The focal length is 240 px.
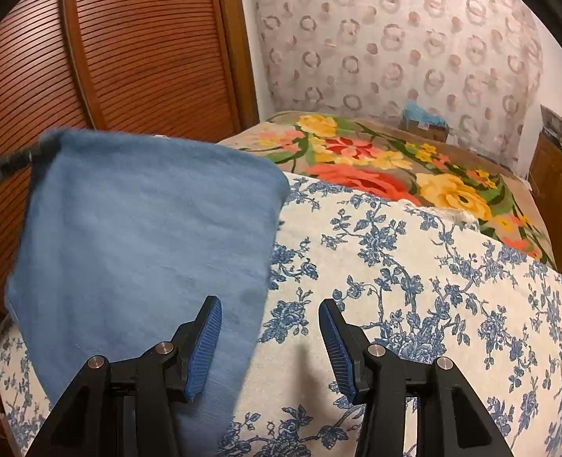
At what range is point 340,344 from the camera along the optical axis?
83 mm

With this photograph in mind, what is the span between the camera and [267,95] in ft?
6.522

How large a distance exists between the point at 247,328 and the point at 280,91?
218.8 cm

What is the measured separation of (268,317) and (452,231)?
0.198 meters

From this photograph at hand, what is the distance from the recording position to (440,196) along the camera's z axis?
0.688m

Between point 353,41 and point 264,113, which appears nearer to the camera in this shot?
point 353,41

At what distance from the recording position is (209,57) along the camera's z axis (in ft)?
2.848

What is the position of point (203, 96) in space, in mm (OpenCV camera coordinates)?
(-342, -602, 932)

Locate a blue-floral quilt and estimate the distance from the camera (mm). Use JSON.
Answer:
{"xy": [413, 278], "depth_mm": 169}

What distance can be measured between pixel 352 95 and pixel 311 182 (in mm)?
1771

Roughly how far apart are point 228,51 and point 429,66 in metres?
1.357

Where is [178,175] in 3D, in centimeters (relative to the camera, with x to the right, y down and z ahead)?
(-7.9, -4.2, 17.3)

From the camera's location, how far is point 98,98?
1.736 ft

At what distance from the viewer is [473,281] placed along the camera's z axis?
15.9cm

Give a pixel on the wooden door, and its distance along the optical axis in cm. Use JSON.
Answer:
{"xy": [127, 58], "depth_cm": 55.4}

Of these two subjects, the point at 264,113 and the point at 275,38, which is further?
the point at 264,113

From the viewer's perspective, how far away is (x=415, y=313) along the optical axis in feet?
0.493

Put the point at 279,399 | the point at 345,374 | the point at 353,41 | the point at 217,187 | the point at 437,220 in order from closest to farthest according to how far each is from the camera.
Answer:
the point at 345,374, the point at 279,399, the point at 217,187, the point at 437,220, the point at 353,41

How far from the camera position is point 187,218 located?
15.9 cm
